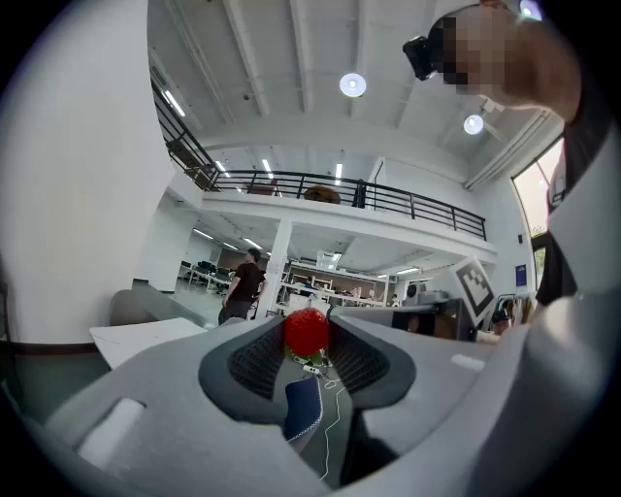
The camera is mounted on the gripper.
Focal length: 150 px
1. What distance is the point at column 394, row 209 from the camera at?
3.16 meters
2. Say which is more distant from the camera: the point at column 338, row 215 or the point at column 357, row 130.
the point at column 357, row 130
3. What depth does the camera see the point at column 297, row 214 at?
2.90 meters
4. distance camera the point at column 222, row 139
4.00 meters
